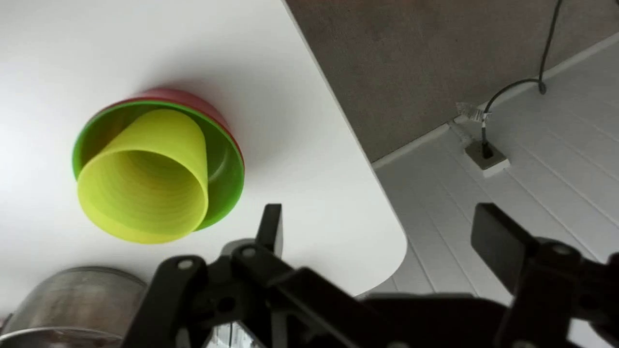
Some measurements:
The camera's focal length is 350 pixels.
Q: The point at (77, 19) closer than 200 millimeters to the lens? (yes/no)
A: no
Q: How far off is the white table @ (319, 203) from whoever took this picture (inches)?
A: The camera is 15.1 inches from the white table @ (319, 203).
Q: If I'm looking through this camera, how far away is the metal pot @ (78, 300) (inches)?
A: Roughly 13.4 inches from the viewpoint.
